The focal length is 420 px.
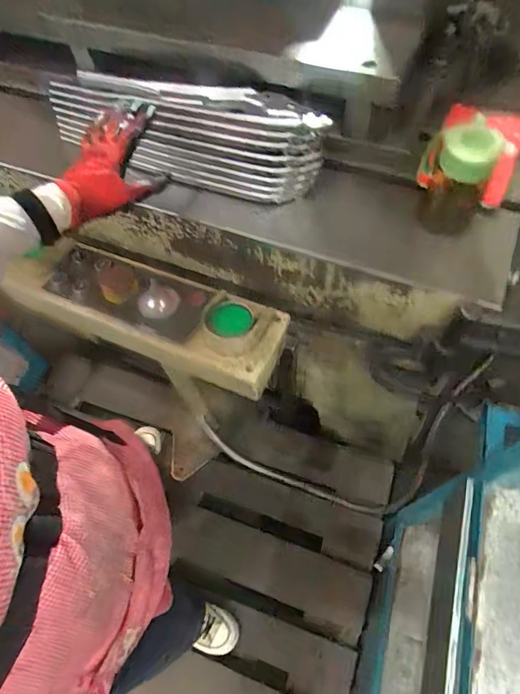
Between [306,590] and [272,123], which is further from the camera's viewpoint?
[306,590]

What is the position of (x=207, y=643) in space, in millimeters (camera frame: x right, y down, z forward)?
(-134, 755, 1065)

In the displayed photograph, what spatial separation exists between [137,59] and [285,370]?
2.379 ft

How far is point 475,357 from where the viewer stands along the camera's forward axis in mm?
623

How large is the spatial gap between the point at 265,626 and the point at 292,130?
1.199 meters

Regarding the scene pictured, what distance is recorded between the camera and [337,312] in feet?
2.230

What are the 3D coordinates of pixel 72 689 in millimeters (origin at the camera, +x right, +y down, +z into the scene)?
(-177, 323, 395)

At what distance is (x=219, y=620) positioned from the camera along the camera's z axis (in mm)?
1093

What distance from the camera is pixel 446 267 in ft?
2.047

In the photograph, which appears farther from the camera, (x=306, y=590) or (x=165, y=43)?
(x=306, y=590)

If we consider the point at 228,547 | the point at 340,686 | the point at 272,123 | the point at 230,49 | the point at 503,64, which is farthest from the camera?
the point at 228,547

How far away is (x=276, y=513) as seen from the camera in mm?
1285

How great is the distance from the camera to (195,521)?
126.9cm

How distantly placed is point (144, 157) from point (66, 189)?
19.4cm

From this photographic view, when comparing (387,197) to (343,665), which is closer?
(387,197)

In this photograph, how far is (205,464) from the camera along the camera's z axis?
133.6cm

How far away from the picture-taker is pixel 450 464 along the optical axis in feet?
4.529

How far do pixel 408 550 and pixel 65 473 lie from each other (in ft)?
3.529

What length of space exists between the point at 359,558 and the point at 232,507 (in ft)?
1.307

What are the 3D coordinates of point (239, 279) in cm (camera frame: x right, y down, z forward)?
(-3.4, -11.6, 71.6)

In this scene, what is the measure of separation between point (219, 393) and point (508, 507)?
3.109 ft

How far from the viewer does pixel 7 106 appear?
0.835 m

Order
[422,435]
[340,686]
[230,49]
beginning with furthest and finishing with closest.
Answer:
[422,435]
[340,686]
[230,49]
